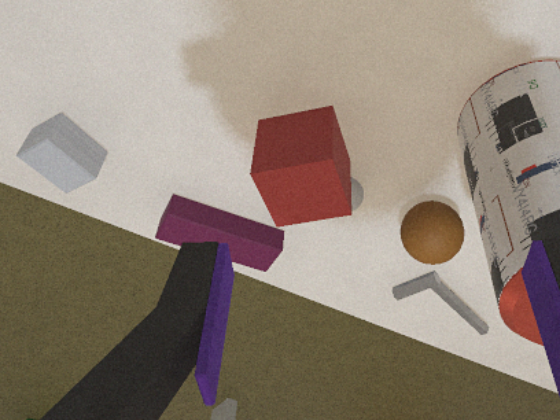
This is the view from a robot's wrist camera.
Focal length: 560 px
### Can you see whether the ball at pixel (433,232) or the block at pixel (302,166) is farther from the camera?
the ball

### Give me the depth of the point at (535,400).
2.527 metres

### Range to the point at (431,24)?
0.238 metres

